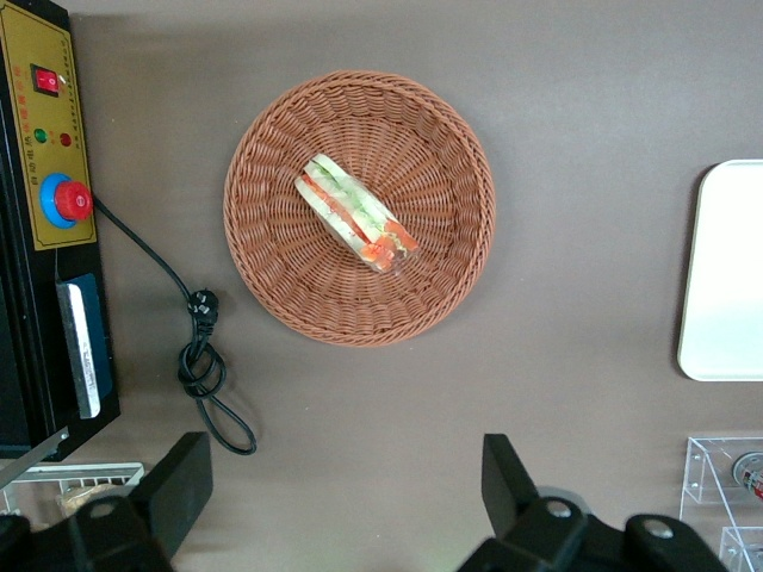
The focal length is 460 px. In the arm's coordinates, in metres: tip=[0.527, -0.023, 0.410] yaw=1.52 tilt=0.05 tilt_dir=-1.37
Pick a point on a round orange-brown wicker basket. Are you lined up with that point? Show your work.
Round orange-brown wicker basket: at (441, 238)
Going straight down, the gripper lands at: (388, 277)
Error right in the image ≈ 0.062 m
Error up in the image ≈ 0.045 m
Image right, in the arm's axes = (cos(yaw), sin(yaw)) = (cos(1.52), sin(1.52)) = (0.051, 0.999)
Image up, in the arm's axes = (-sin(yaw), cos(yaw)) = (-0.999, 0.051)
Move = error right × image right + error up × image up = 0.062 × (0.051, 0.999) + 0.045 × (-0.999, 0.051) = (-0.042, 0.064) m
New position = tip + move = (0.527, -0.023) + (-0.042, 0.064) = (0.485, 0.041) m
Distance to move = √((-0.042)² + 0.064²) = 0.077 m
Lined up (within 0.02 m)? 0.077 ≥ 0.02, so no
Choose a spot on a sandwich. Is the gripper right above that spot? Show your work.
Sandwich: at (355, 215)
Going straight down, the gripper lands at: (388, 277)
Error right in the image ≈ -0.028 m
Error up in the image ≈ 0.075 m
Image right, in the arm's axes = (cos(yaw), sin(yaw)) = (cos(1.52), sin(1.52)) = (0.051, 0.999)
Image up, in the arm's axes = (-sin(yaw), cos(yaw)) = (-0.999, 0.051)
Move = error right × image right + error up × image up = -0.028 × (0.051, 0.999) + 0.075 × (-0.999, 0.051) = (-0.076, -0.024) m
New position = tip + move = (0.527, -0.023) + (-0.076, -0.024) = (0.451, -0.047) m
Distance to move = √((-0.076)² + (-0.024)²) = 0.080 m
Lined up (within 0.02 m)? 0.080 ≥ 0.02, so no
